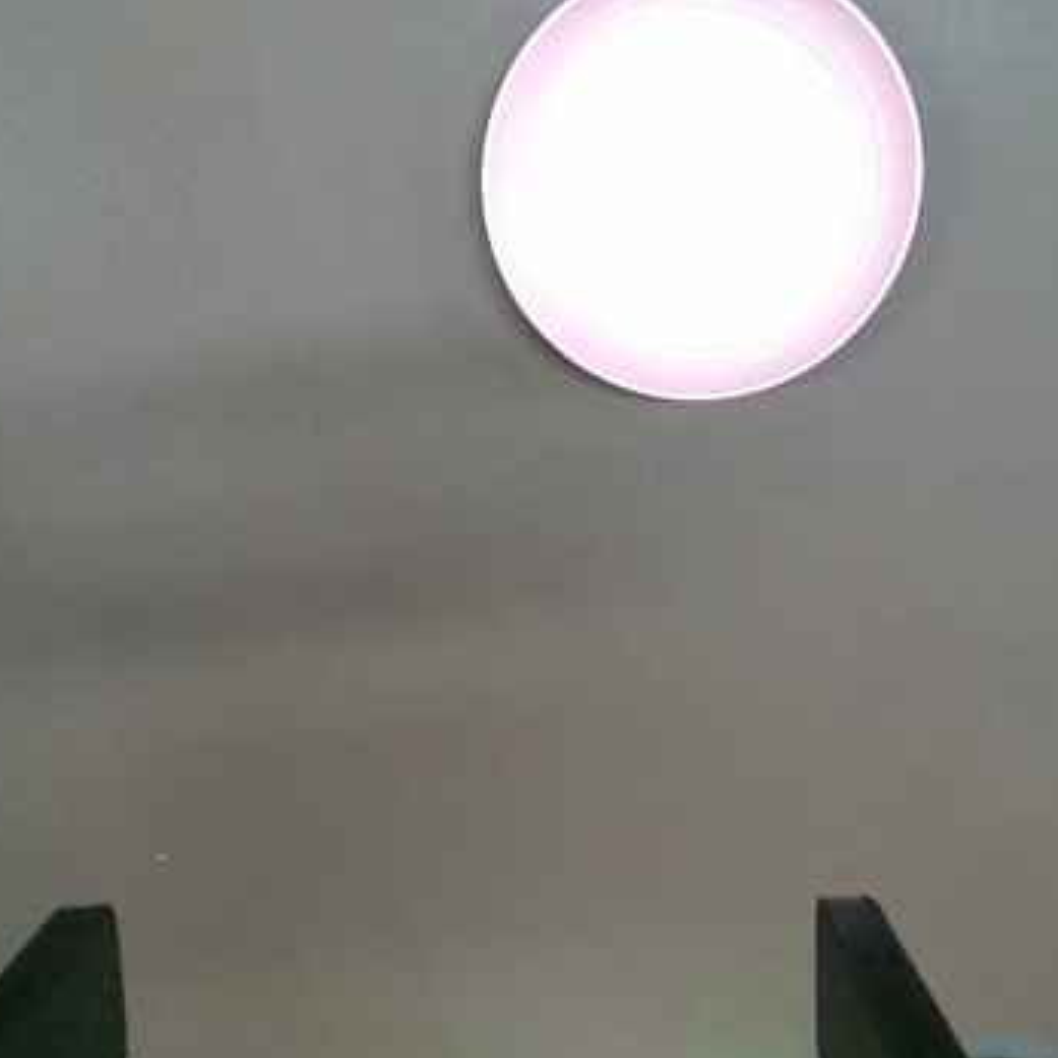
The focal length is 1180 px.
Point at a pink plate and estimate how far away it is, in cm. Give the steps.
Location: (705, 163)
Endpoints: (483, 173), (919, 173)
Span in the image = 919 − 483 = 436 px
Real span ≈ 19.6 cm
Depth = focal length × real span ÷ span in the image = 1180 × 19.6 ÷ 436 = 53.0 cm
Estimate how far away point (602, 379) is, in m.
0.56
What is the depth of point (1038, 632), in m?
0.59
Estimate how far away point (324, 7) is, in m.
0.53
